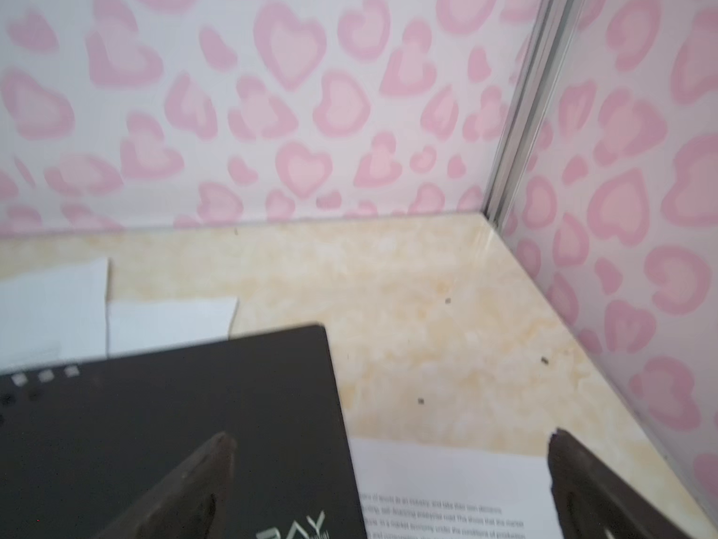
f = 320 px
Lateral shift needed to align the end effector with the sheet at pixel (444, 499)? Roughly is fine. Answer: 0.04 m right
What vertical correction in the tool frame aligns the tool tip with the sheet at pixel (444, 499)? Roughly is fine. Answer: 0.14 m down
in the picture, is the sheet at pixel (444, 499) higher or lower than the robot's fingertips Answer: Lower
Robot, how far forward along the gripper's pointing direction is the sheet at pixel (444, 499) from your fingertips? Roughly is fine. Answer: Roughly 0.07 m
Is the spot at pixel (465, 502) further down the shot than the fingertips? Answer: Yes
